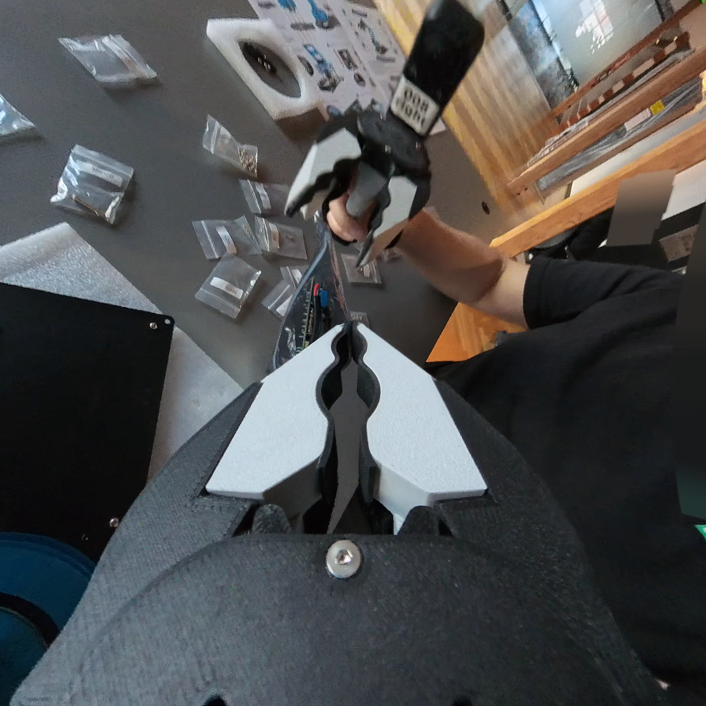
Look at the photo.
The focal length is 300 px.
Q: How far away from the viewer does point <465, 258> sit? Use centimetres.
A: approximately 43.0 centimetres
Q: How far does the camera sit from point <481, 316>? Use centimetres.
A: approximately 277.8 centimetres
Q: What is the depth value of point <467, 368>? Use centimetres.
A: approximately 41.0 centimetres
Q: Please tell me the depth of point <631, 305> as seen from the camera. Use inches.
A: approximately 12.3 inches
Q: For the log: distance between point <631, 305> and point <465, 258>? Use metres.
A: approximately 0.196 metres
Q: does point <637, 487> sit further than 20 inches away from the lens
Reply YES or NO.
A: NO
